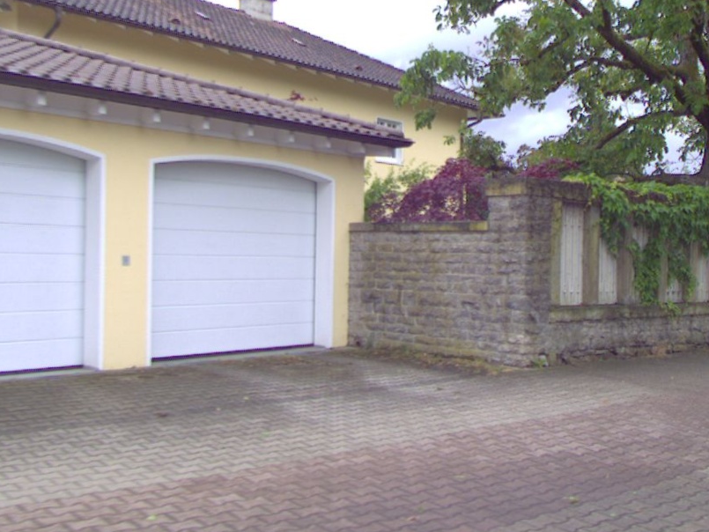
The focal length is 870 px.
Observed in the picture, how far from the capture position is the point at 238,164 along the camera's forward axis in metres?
10.8

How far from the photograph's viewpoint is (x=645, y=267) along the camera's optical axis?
11.5m

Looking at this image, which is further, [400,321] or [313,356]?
[400,321]

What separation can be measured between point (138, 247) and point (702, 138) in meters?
13.7

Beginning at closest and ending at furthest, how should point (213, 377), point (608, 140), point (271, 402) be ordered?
point (271, 402), point (213, 377), point (608, 140)

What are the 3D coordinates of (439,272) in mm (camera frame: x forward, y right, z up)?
(10712, 1058, -78)

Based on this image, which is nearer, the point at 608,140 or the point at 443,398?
the point at 443,398

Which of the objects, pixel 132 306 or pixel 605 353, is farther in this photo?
pixel 605 353

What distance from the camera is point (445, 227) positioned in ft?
34.9

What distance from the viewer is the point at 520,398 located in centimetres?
814

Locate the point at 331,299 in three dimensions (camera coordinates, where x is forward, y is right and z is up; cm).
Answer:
(1157, -29, -43)

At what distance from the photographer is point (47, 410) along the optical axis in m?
7.09

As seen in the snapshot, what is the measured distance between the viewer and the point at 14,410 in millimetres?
7060

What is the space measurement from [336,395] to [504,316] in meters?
2.77

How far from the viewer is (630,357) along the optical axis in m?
10.9

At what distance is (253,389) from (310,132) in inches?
159

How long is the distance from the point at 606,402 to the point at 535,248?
2410 millimetres

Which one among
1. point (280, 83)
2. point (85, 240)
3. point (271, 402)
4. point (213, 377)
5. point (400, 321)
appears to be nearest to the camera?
point (271, 402)

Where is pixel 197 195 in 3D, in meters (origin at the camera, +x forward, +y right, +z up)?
(10.39, -1.82, 0.81)

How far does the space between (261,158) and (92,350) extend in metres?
2.97

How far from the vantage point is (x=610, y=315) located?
427 inches

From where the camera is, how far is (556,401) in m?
8.03

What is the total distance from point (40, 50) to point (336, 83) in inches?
573
